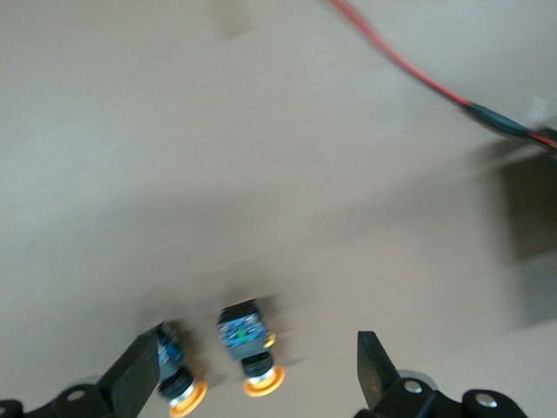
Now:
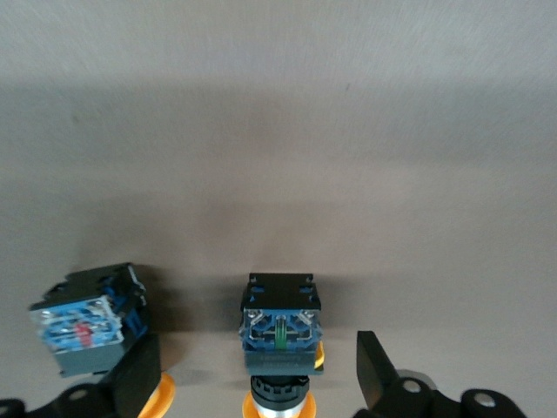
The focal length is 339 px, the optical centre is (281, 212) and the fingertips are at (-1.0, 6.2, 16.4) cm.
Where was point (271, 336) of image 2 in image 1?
[236, 335]
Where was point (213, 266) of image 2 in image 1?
[205, 310]
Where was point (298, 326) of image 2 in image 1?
[249, 326]
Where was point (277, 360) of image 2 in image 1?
[245, 348]
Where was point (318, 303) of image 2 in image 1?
[256, 309]
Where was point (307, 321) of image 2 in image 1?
[253, 321]
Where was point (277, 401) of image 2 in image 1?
[256, 370]
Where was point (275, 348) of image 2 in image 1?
[241, 341]
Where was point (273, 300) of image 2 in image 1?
[232, 316]
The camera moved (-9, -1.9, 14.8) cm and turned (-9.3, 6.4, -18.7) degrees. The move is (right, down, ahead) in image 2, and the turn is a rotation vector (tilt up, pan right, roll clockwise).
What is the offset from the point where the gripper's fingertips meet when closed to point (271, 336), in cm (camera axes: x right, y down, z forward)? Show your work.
Match in image 1: (236, 335)
Lens distortion: small
Corrected for the turn = (236, 335) rotated by (9.3, -6.4, 18.7) degrees = (172, 253)
Parallax in x = 172 - 271 = -99 px
Pixels from centre = 172 - 281 = -109 px
Depth = (focal length × move right - pixels from centre × move ahead) / parallax = (339 × (-9) - (-109) × 14.8) / (-99) = (-3051 - (-1613.2)) / (-99) = -1437.8 / (-99) = 14.5 cm
Right of the camera = (x - centre x) × depth / focal length = (271 - 281) × 14.5 / 339 = -0.4 cm
Down from the camera = (y - centre y) × depth / focal length = (336 - 212) × 14.5 / 339 = 5.3 cm
Offset = (right, down, depth) - fingertips = (-0.4, 5.3, 14.5) - (-1.0, 6.2, 16.4) = (0.6, -0.9, -1.9) cm
Between the fingers? maybe
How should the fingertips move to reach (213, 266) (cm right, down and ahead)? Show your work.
Match in image 1: (205, 310)
Lens distortion: small
Corrected for the turn = (205, 310) rotated by (9.3, -6.4, 18.7) degrees = (148, 220)
Parallax in x = 148 - 213 = -65 px
Pixels from centre = 148 - 281 = -133 px
Depth = (focal length × move right - pixels from centre × move ahead) / parallax = (339 × (-9) - (-133) × 14.8) / (-65) = (-3051 - (-1968.4)) / (-65) = -1082.6 / (-65) = 16.7 cm
Right of the camera = (x - centre x) × depth / focal length = (213 - 281) × 16.7 / 339 = -3.3 cm
Down from the camera = (y - centre y) × depth / focal length = (266 - 212) × 16.7 / 339 = 2.7 cm
Offset = (right, down, depth) - fingertips = (-3.3, 2.7, 16.7) - (-1.0, 6.2, 16.4) = (-2.3, -3.5, 0.3) cm
Between the fingers? no
